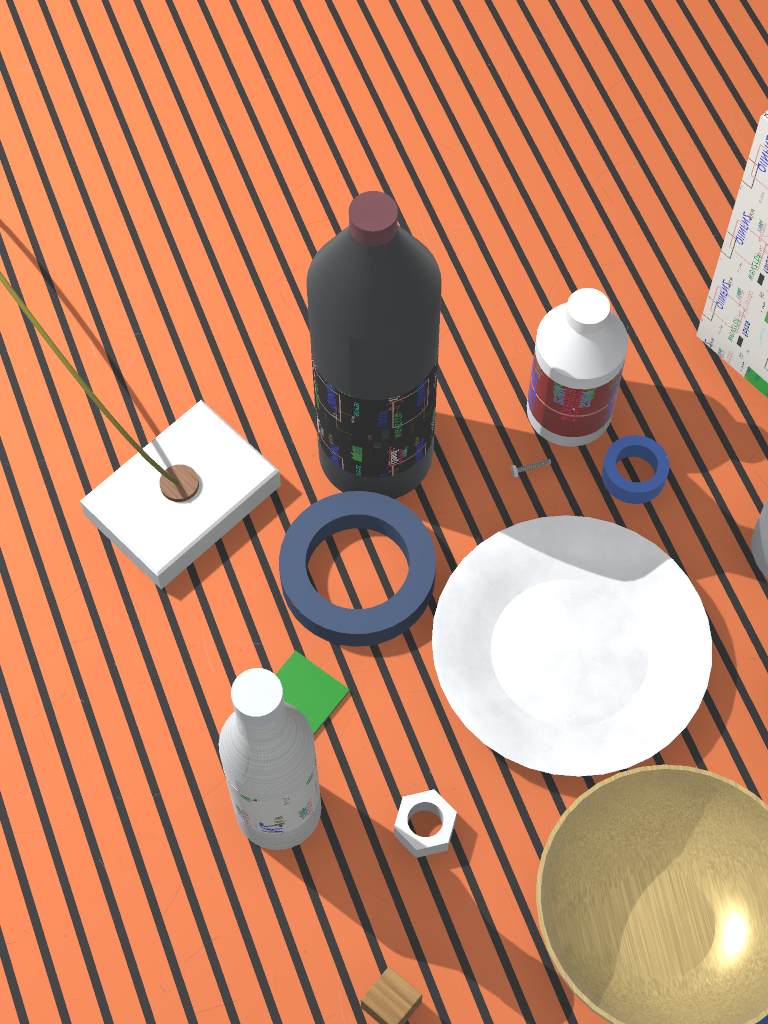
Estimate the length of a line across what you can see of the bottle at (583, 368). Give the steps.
Actual size ≈ 6.5 cm
Edge pixels: (533, 357), (620, 376)
Size in the image = √((620 - 533)² + (376 - 357)²) = 89 px
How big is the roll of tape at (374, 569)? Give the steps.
Actual size ≈ 11.3 cm
Edge pixels: (279, 569), (435, 569)
Size in the image = 435 - 279 = 156 px
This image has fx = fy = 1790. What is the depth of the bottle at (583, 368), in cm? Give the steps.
Depth = focal length × actual size / size in the image = 1790 × 6.5 / 89 = 130.7 cm
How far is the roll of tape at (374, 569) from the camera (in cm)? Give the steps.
Depth = focal length × actual size / size in the image = 1790 × 11.3 / 156 = 129.7 cm
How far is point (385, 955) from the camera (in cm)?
120.6
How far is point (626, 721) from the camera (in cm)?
127.0
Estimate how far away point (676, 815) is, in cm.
122.2
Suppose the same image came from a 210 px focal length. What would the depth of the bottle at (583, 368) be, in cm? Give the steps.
Depth = focal length × actual size / size in the image = 210 × 6.5 / 89 = 15.3 cm
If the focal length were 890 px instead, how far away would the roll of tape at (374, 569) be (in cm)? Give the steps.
Depth = focal length × actual size / size in the image = 890 × 11.3 / 156 = 64.5 cm
